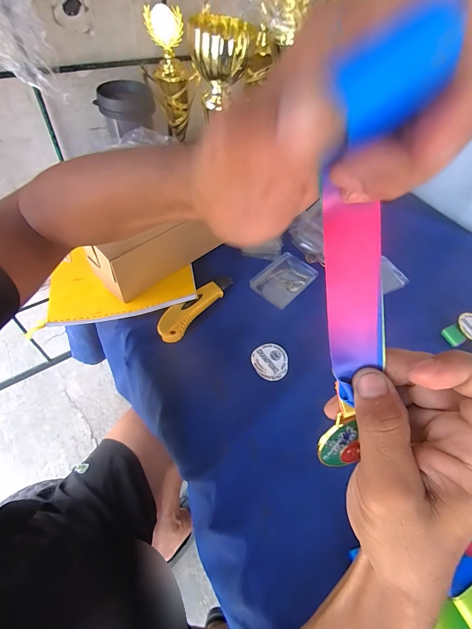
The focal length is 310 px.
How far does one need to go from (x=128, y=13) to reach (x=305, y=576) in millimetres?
738

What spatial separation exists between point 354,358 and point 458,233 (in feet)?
1.90

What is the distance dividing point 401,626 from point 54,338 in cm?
153.0

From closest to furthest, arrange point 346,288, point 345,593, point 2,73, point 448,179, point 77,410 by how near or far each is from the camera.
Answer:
point 346,288
point 345,593
point 2,73
point 448,179
point 77,410

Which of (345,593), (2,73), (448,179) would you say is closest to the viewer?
(345,593)

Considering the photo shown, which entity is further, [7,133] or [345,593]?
[7,133]

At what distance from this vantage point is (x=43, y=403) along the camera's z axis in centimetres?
122.4

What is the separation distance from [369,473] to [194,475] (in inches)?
8.88

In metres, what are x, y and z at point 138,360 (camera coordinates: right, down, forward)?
(-0.127, 0.060, 0.397)

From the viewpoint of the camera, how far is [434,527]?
5.35 inches

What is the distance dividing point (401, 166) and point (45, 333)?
1.57 m

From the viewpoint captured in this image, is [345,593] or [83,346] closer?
[345,593]

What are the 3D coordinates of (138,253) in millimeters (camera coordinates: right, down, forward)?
(-126, -79, 395)

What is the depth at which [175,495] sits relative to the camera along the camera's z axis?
737 millimetres

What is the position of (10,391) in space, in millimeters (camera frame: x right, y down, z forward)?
(-912, 312, 1230)

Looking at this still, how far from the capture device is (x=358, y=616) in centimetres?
17.8

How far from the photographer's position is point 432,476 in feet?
0.47

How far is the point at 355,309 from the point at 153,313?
1.045ft

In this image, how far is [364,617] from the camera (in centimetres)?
17.4

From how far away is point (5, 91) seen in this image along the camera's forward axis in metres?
0.44

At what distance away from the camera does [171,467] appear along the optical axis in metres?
0.74

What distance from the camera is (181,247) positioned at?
0.44 meters

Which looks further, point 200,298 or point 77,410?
point 77,410
